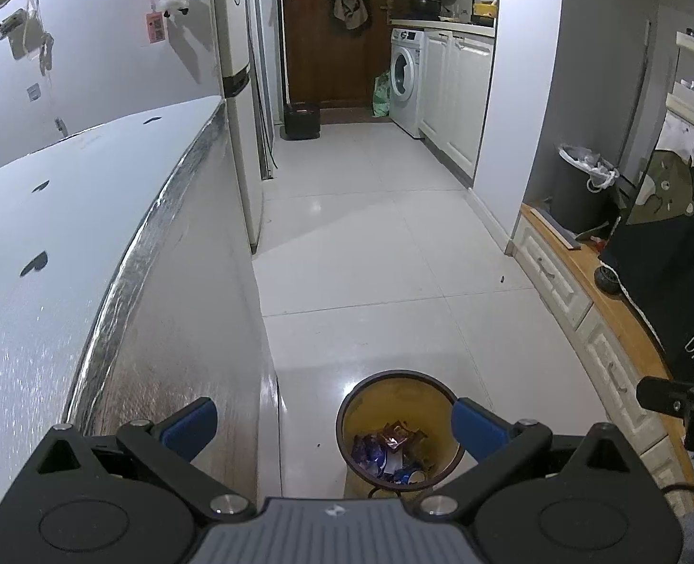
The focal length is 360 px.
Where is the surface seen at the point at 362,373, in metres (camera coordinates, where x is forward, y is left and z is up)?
(0.982, -0.045, -0.258)

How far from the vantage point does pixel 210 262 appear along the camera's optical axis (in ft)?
1.146

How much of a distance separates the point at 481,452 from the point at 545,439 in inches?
1.47

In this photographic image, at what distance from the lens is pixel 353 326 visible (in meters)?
1.115

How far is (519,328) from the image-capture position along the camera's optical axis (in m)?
1.112

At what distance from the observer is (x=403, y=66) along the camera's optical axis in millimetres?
2245

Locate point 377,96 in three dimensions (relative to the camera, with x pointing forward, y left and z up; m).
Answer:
(2.723, -0.267, 1.581)

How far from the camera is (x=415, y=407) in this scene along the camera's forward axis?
0.729m

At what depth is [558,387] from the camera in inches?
36.70

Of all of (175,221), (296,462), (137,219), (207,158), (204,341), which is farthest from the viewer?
(296,462)

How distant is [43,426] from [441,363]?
40.03 inches

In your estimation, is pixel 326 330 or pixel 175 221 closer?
pixel 175 221

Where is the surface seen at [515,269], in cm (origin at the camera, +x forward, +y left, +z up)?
(134.3, -69.0, 6.2)

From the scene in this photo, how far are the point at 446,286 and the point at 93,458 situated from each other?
1270mm

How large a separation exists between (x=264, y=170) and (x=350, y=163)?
1.722 ft

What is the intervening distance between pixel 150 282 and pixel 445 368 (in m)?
0.938

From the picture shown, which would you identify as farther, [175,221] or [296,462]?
[296,462]

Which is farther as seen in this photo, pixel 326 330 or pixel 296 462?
pixel 326 330

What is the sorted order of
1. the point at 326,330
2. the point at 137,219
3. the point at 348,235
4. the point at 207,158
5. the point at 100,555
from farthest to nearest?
the point at 348,235 > the point at 326,330 > the point at 207,158 > the point at 137,219 > the point at 100,555

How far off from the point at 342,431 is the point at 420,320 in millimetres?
614

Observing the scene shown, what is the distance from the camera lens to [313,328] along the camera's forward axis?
1104 mm

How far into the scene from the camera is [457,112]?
171.9 centimetres

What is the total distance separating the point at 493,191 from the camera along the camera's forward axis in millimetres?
1469
